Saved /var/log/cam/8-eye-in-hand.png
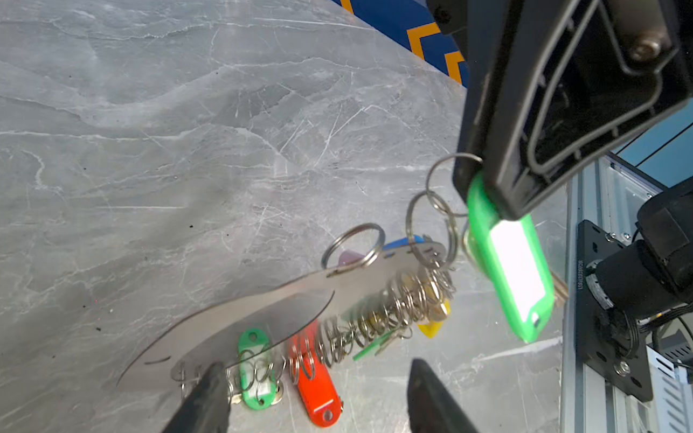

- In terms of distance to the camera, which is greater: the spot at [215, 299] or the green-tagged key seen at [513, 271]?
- the spot at [215, 299]
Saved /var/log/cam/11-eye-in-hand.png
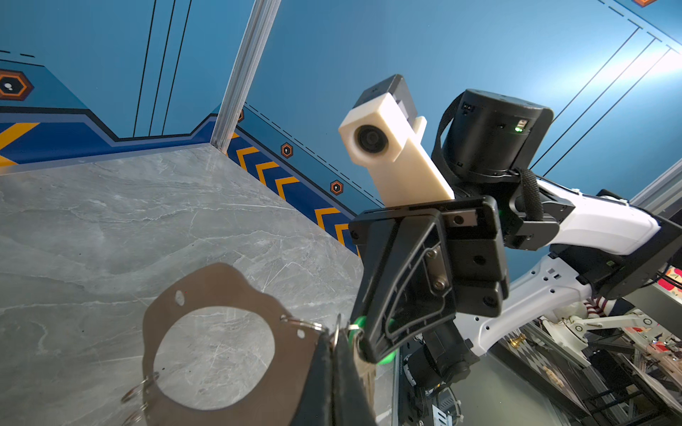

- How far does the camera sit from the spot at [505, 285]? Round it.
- 0.15m
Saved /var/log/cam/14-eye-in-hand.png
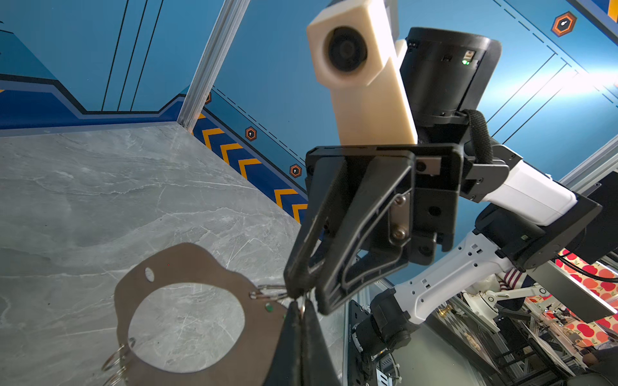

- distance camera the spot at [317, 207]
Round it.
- 0.12m
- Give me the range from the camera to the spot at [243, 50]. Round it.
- 0.68m
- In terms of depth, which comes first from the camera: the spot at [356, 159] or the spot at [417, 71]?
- the spot at [356, 159]
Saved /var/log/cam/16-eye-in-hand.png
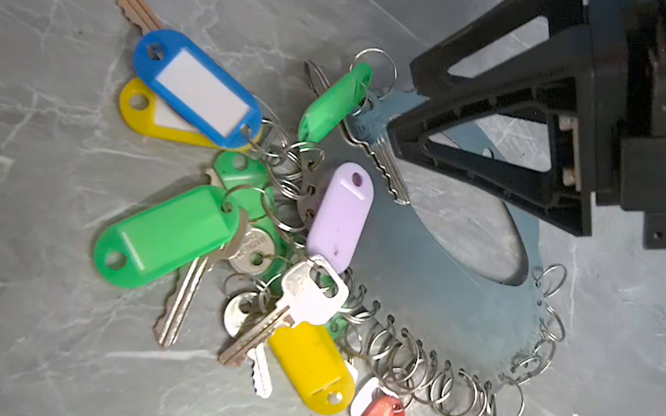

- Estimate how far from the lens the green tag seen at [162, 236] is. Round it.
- 0.20m
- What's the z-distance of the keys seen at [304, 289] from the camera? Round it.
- 0.21m
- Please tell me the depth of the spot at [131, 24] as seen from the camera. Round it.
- 0.21m
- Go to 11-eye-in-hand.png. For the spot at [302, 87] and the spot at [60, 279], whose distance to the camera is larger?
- the spot at [302, 87]
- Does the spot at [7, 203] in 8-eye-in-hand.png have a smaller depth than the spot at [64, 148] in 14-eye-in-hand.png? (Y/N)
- Y
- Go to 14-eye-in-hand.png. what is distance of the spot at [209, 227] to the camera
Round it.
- 0.48m
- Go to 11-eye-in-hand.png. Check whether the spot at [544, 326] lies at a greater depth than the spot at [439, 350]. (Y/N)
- Y
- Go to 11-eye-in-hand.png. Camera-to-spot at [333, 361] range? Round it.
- 0.08m
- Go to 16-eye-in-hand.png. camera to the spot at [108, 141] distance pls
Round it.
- 0.20m
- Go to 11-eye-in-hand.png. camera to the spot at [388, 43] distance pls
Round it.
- 0.61m
